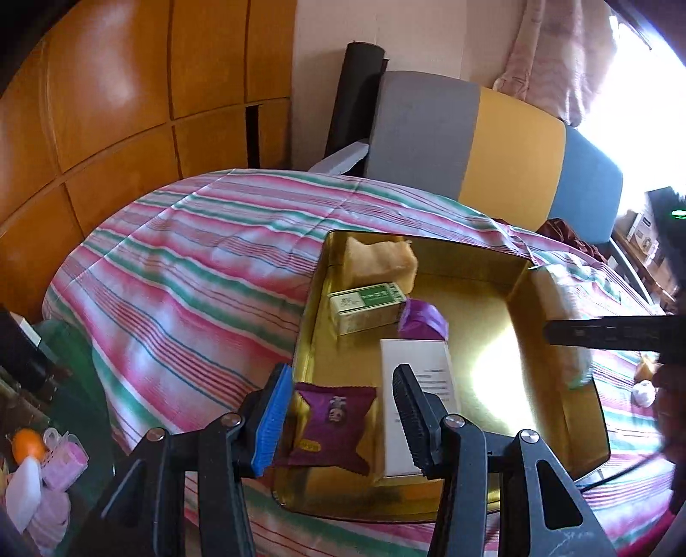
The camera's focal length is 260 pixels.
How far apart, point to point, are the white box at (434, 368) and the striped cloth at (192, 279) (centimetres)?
28.8 cm
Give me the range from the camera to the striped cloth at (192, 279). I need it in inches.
11.5 in
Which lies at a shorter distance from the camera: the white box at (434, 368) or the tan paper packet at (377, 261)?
the white box
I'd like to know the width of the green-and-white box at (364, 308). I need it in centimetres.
4.0 cm
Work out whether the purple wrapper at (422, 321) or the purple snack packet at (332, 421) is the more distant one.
the purple wrapper
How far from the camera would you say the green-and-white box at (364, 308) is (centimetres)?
23.7 cm
